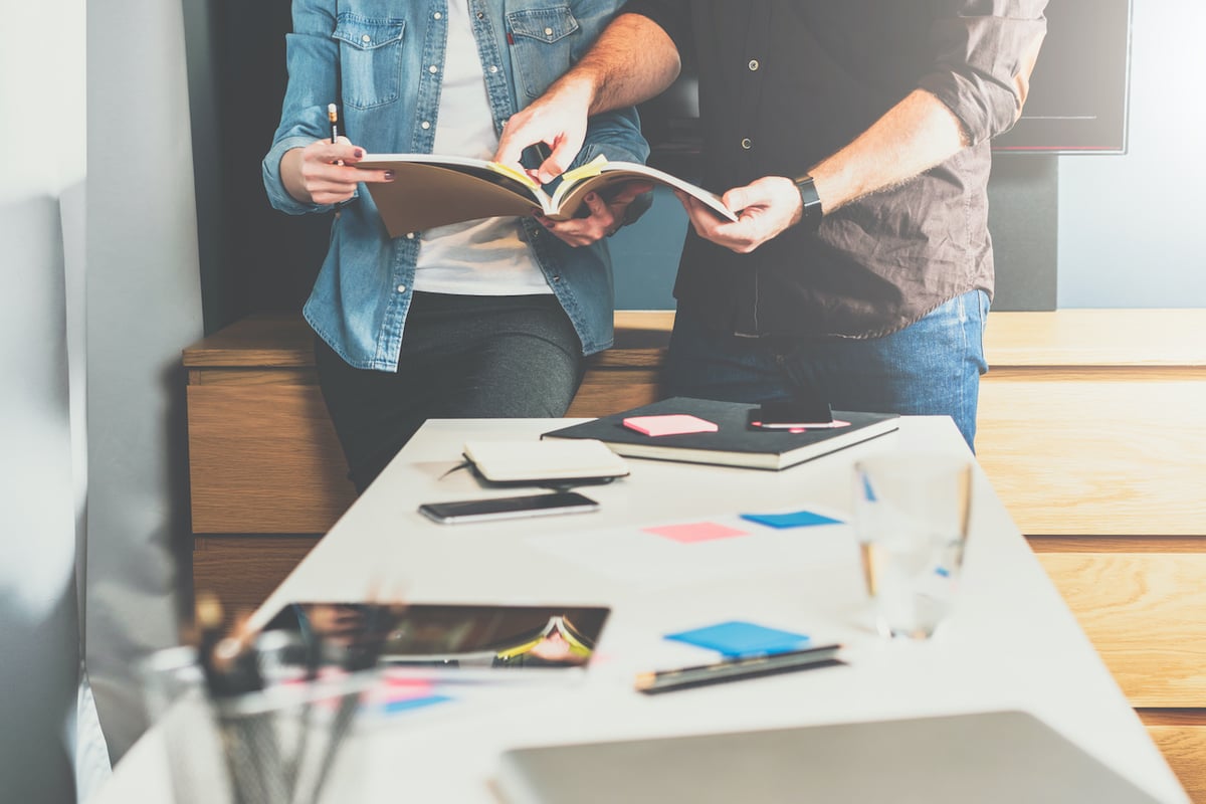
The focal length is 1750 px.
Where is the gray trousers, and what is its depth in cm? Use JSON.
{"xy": [452, 373], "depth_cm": 217.8}
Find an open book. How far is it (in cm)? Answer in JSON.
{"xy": [496, 189], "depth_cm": 192.9}
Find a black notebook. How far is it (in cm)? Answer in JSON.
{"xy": [728, 435], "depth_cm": 163.5}
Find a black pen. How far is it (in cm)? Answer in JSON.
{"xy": [737, 669], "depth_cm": 111.6}
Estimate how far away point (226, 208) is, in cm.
270.9
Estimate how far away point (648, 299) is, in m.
2.788
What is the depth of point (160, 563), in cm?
248.7
